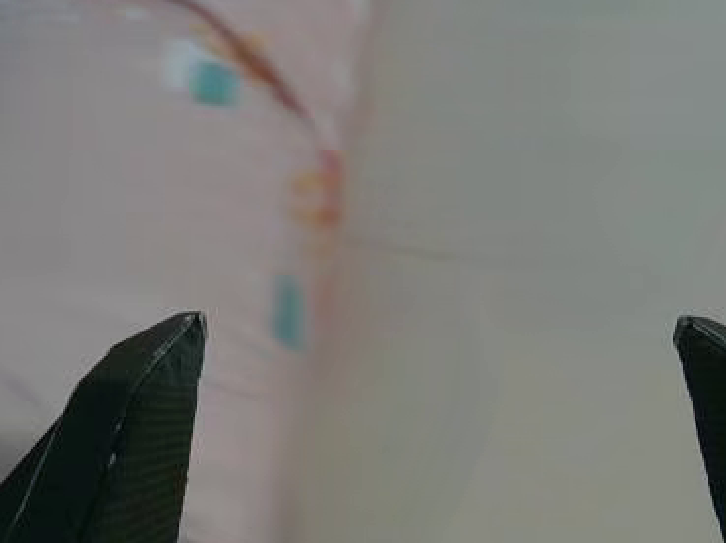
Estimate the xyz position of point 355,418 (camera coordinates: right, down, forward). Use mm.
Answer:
(-4, 69, 385)

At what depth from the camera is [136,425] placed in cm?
8.6

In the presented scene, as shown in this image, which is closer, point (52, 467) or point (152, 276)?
point (52, 467)

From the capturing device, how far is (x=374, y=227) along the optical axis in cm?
44.6

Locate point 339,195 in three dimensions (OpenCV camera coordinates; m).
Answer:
(-0.013, -0.041, 0.435)

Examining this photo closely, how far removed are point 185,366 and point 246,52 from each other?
1.063 ft

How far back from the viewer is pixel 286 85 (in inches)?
16.11

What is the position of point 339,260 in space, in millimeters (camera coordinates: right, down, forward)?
(-13, -6, 435)

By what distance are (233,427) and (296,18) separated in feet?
0.773

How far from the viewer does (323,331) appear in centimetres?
41.1

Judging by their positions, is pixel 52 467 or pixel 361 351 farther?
pixel 361 351

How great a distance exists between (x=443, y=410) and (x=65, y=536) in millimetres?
322

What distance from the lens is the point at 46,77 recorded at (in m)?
0.371

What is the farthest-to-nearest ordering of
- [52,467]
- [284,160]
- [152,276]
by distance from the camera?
[284,160], [152,276], [52,467]

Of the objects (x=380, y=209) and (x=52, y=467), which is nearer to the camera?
(x=52, y=467)

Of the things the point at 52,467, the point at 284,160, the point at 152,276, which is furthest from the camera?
the point at 284,160

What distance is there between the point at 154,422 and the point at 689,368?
7.2cm

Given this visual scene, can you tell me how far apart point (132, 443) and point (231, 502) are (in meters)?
0.210

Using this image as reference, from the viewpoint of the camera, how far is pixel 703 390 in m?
0.107

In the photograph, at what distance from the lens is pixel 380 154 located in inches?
18.71

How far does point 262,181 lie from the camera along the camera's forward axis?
370 mm

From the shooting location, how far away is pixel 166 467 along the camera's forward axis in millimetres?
95

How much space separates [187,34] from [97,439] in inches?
13.80
